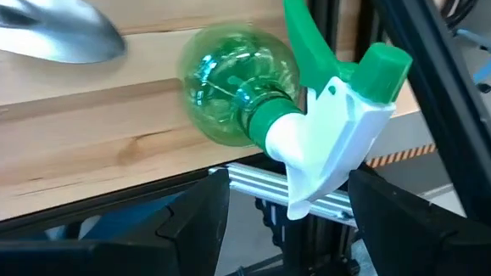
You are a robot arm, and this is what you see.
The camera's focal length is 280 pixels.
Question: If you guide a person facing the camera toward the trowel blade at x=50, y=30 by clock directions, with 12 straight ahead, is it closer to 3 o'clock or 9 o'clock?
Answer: 3 o'clock

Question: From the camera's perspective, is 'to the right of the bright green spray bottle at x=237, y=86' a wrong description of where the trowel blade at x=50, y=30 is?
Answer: yes

